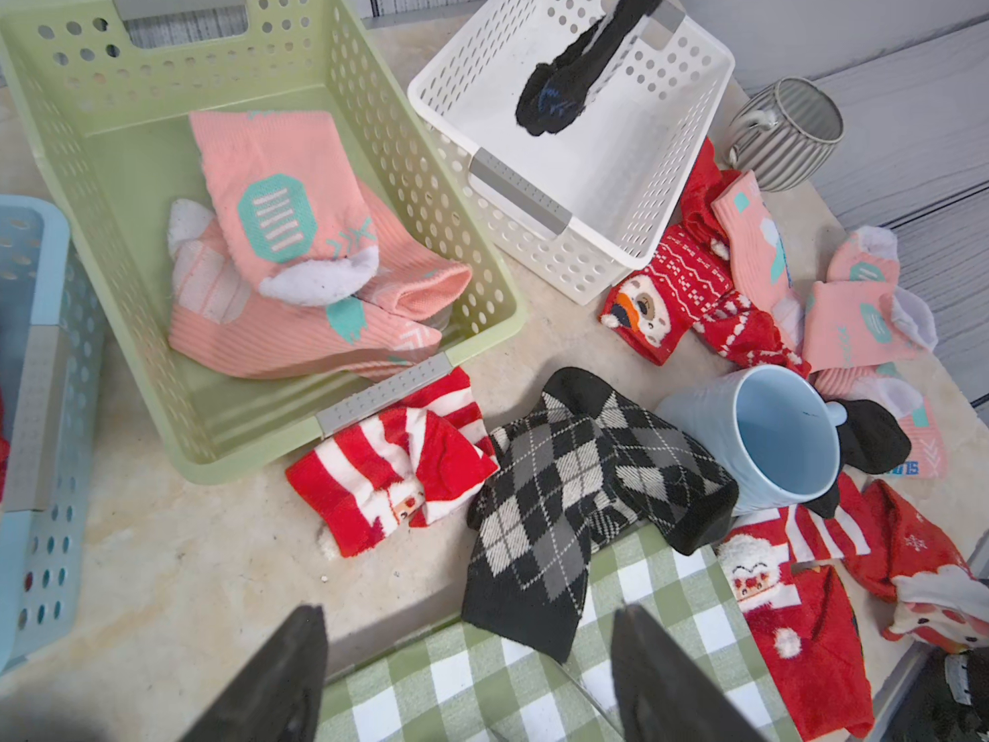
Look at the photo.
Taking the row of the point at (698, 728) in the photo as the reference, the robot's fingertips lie above it.
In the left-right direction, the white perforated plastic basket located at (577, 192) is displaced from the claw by 5 inches right.
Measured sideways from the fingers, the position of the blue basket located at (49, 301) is 8 inches left.
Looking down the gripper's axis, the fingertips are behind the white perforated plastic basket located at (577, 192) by 15 inches.
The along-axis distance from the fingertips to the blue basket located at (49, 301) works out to 5 inches.
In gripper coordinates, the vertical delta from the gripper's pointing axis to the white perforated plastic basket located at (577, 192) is 1 inch up.
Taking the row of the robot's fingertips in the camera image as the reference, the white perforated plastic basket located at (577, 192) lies above it.
